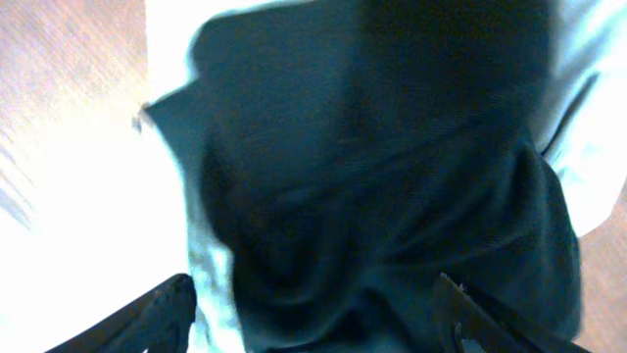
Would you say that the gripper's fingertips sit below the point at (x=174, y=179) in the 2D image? yes
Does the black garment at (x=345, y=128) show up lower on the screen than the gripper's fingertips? no
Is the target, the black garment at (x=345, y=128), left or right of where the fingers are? right
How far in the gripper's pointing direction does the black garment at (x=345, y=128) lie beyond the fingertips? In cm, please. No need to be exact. 10 cm
